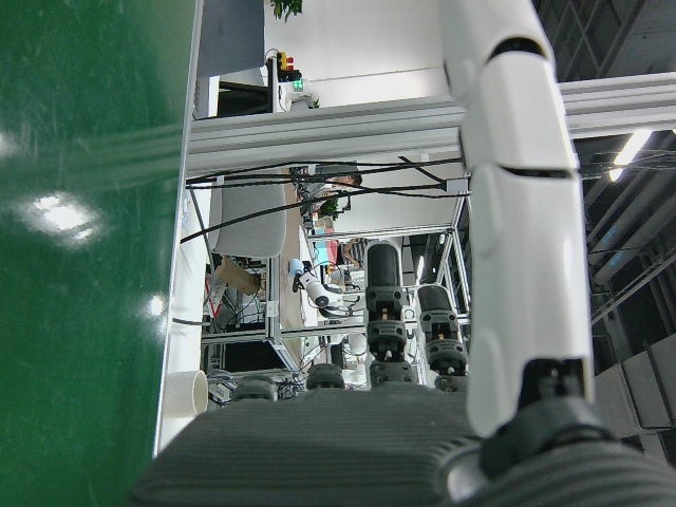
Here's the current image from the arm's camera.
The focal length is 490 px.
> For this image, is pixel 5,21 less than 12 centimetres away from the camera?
no
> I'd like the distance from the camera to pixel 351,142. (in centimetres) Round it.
55 centimetres
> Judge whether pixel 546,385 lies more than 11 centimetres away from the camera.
no
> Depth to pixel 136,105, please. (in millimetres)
295 millimetres
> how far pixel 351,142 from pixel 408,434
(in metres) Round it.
0.46 metres
